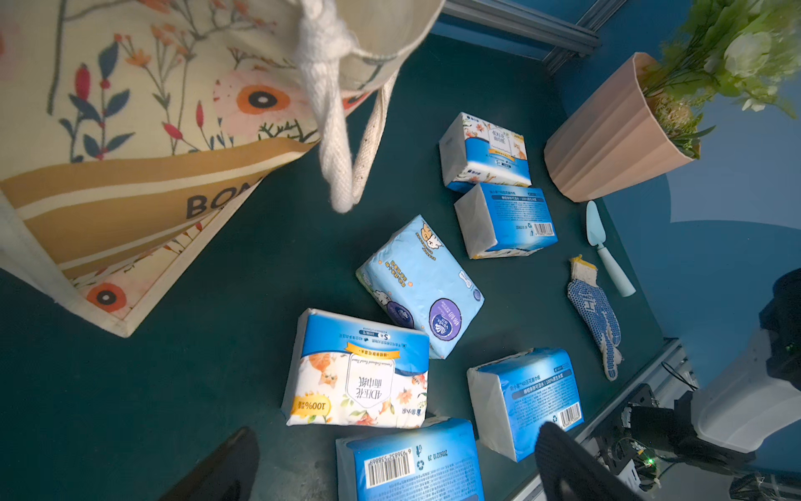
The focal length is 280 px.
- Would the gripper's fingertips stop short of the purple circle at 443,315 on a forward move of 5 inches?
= Yep.
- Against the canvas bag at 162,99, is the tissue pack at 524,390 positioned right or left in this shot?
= right
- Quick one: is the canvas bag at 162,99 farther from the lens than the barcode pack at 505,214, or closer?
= closer
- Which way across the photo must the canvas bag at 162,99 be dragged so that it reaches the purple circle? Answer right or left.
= right
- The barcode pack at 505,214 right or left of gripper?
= right
